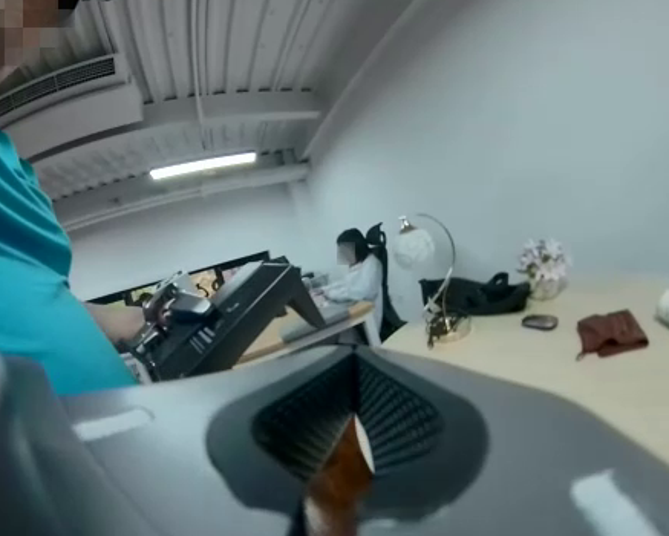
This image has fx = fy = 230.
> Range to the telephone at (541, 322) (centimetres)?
Close to 47.7 cm.
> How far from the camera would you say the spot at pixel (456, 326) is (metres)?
0.655 m, roughly.
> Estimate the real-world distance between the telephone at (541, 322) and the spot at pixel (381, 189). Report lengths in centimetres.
The distance is about 184.9 cm.
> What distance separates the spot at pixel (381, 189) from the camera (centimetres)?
Close to 208.5 cm.
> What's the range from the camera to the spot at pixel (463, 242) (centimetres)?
150.0 cm, roughly.
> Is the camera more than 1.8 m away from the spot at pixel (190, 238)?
yes
